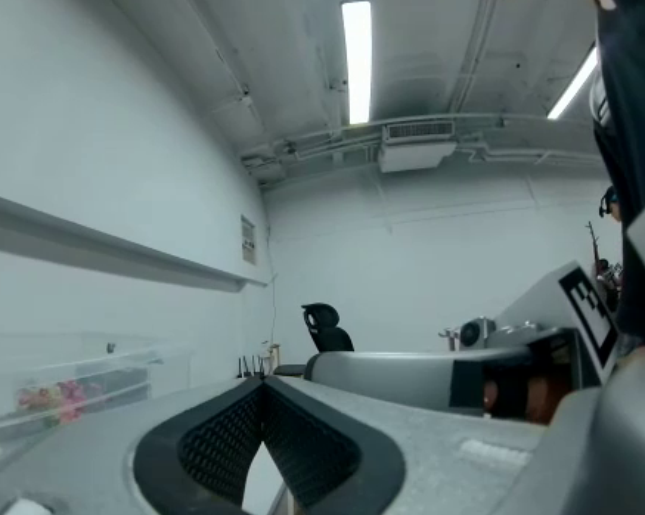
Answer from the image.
(1) Where along the depth axis is the surface at 226,273, counting from the camera? No need to be exact.
Solution: 2.0m.
(2) Where along the depth axis is the surface at 229,313, counting from the camera? No need to be exact.
Solution: 2.1m.
(3) Where along the depth axis is the surface at 155,93, counting from the camera? No need to be exact.
Solution: 1.1m.
(4) Where along the depth axis is the surface at 239,269, counting from the camera? No need to be exact.
Solution: 2.2m.
